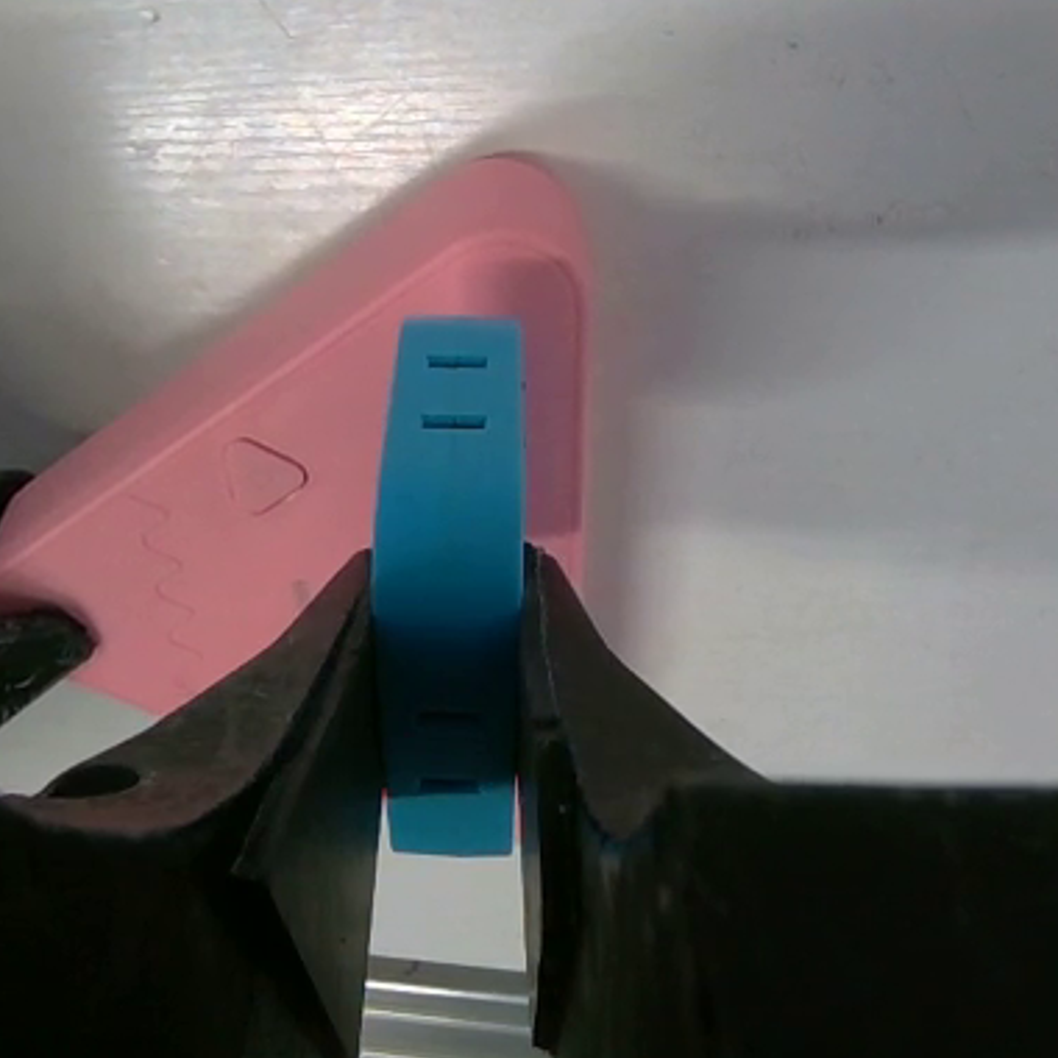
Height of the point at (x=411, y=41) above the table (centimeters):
0
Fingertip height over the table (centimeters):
7
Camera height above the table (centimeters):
18
